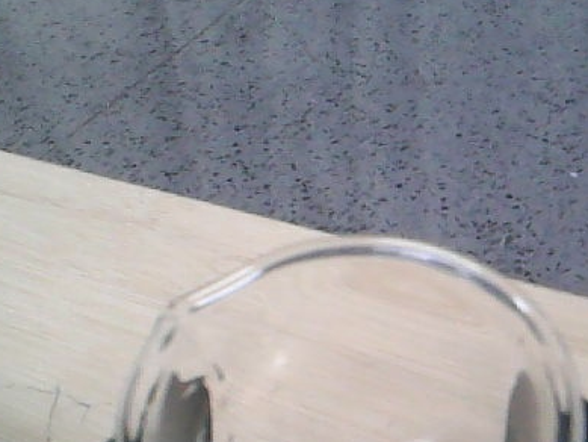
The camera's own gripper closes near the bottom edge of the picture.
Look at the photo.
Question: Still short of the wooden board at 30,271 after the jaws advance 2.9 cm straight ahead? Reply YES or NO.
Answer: YES

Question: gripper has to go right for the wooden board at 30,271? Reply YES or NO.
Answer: NO

